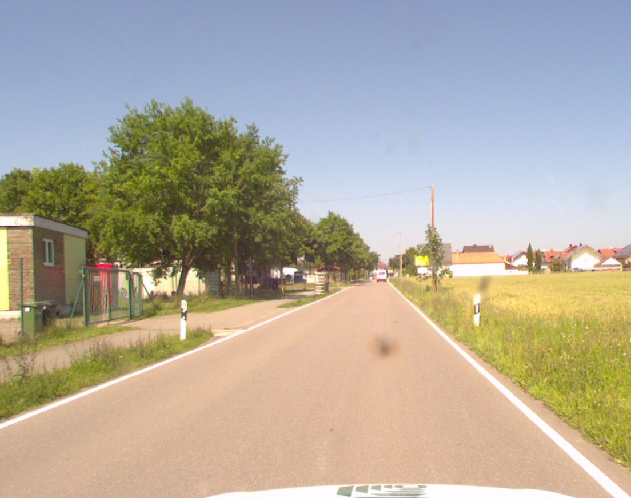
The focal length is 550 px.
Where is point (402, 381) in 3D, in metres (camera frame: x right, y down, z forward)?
(1.30, 1.91, 7.92)

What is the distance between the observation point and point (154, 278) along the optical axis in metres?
42.6

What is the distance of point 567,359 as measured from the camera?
7.28m

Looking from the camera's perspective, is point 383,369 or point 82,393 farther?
point 383,369

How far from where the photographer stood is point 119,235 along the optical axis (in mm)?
38536

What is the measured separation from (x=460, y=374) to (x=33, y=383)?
5.92 meters

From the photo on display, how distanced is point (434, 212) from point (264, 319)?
1968cm

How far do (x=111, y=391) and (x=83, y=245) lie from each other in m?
22.1

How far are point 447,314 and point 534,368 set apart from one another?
9724mm

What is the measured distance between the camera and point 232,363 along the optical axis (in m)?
10.2

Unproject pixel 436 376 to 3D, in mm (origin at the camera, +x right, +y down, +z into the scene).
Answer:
(1872, 1910, 8179)

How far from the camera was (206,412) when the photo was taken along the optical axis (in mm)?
6427

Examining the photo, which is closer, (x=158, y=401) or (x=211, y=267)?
(x=158, y=401)

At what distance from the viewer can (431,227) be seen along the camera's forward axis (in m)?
37.2

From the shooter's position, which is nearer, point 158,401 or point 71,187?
point 158,401

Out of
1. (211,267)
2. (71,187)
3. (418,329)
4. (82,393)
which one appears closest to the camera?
(82,393)

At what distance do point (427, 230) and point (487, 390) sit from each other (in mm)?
30956

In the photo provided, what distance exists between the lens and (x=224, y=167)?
35635 mm

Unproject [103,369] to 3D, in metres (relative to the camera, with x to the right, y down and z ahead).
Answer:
(-3.42, 1.98, 9.47)

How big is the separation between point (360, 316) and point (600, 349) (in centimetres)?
1418

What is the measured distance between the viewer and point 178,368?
394 inches

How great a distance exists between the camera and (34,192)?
6230 cm

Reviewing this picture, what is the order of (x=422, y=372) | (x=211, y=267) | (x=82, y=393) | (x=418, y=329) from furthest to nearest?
(x=211, y=267), (x=418, y=329), (x=422, y=372), (x=82, y=393)
